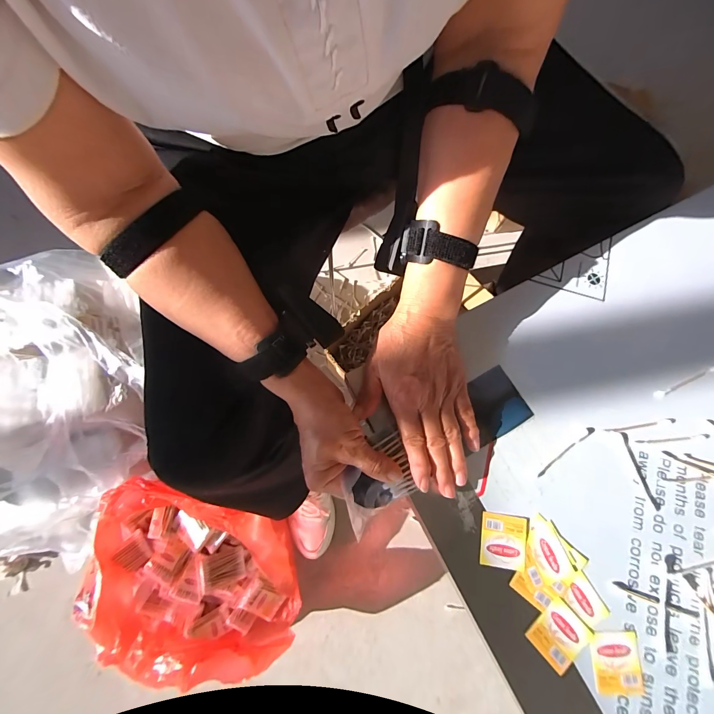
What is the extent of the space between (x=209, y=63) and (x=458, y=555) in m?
0.377

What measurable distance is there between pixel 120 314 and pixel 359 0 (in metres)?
0.692

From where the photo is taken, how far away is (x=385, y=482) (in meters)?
0.291

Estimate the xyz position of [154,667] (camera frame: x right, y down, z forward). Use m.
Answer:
(-0.308, 0.472, 0.497)

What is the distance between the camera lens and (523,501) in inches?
11.95

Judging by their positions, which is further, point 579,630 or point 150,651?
point 150,651

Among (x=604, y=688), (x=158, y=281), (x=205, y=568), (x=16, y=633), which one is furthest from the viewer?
(x=16, y=633)

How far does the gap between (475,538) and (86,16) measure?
0.402 meters

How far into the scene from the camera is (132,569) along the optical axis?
0.582 m

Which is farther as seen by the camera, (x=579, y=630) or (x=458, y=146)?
(x=579, y=630)

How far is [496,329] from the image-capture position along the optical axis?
348mm

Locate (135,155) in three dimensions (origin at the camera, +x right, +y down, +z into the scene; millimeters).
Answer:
(-149, -135, 219)

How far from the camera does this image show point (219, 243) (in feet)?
0.865

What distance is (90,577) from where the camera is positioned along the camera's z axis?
55.0cm

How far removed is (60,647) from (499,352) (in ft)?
3.237

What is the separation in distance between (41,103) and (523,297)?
0.393 metres

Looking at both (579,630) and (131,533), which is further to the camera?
(131,533)

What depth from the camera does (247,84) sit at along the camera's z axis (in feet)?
0.541

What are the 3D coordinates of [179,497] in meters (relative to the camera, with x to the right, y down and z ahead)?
(-0.267, 0.212, 0.492)

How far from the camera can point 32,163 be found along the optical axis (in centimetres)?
17.9

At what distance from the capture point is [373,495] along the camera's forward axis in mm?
295

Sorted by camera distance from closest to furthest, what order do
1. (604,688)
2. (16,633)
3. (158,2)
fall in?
(158,2) → (604,688) → (16,633)

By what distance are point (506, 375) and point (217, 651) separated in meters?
0.598
